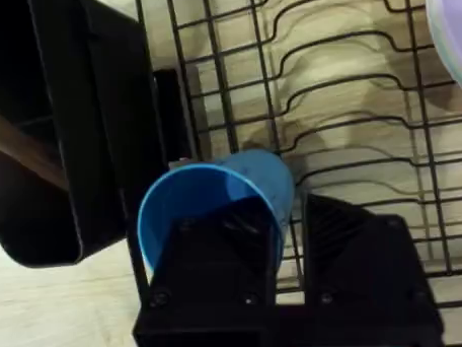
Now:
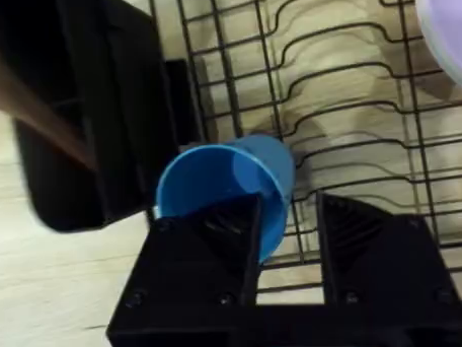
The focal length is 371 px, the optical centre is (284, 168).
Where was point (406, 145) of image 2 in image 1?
[415, 163]
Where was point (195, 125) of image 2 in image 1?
[186, 139]
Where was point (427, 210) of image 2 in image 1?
[436, 232]
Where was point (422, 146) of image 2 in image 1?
[432, 163]
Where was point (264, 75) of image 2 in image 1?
[262, 86]
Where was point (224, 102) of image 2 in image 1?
[218, 115]
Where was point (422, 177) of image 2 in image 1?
[433, 196]
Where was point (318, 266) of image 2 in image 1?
hidden
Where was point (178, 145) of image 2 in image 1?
[167, 160]
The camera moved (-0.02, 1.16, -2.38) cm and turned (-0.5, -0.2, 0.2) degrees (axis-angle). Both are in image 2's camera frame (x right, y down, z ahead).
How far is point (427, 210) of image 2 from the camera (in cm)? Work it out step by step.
In image 1: (436, 232)
Lens distortion: small
Without the rotation = (436, 232) rotated by (0.5, 0.2, -0.2) degrees = (438, 228)
Disparity in y = 228 − 210 = 18 px
Pixels from centre = 228 − 168 = 60 px
Depth = (focal length × move down − pixels from centre × move ahead) / disparity = (371 × 1.16 − 60 × (-2.38)) / 18 = (430.36 − (-142.8)) / 18 = 573.16 / 18 = 31.8 cm
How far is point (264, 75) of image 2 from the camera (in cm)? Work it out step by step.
In image 1: (262, 86)
Lens distortion: small
Without the rotation = (262, 86) rotated by (0.5, 0.2, -0.2) degrees = (263, 83)
Disparity in y = 83 − 75 = 8 px, too small to triangulate
Depth by eye ≈ 32.2 cm
